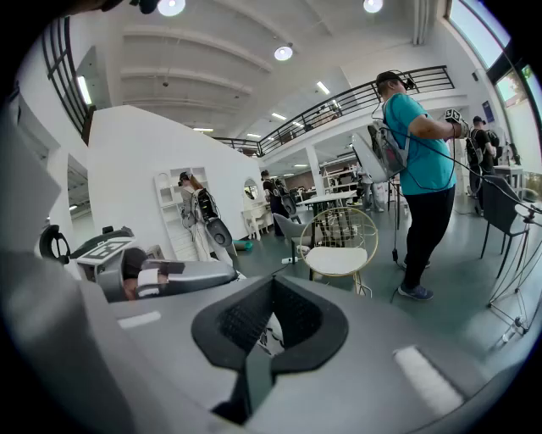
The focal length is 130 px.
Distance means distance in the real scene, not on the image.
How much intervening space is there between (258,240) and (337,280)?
6.298 feet

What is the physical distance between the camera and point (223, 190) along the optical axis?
102.08 inches

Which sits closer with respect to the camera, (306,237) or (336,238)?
(306,237)

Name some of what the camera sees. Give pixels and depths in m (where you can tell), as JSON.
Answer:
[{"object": "flowered cushion", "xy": [269, 331]}, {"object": "chair", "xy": [340, 259], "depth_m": 0.701}]

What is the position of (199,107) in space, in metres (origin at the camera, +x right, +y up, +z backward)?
(-3.301, 4.765, -4.237)

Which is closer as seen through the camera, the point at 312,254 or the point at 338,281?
the point at 312,254

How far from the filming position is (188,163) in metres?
2.048

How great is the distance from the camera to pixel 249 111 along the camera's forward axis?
5.213 meters

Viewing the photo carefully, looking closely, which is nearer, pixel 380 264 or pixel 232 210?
pixel 380 264

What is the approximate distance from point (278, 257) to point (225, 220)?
4.539 ft

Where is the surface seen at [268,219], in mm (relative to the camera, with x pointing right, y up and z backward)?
(-132, -147, -3127)

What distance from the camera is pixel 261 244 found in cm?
249.8

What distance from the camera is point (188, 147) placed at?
81.38 inches

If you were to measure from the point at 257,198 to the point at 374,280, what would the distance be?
2815 mm

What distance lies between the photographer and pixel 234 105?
4.769 m

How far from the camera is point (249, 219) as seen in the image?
9.257 ft

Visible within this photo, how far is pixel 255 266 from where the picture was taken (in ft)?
5.647

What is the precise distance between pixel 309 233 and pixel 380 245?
1.104 m
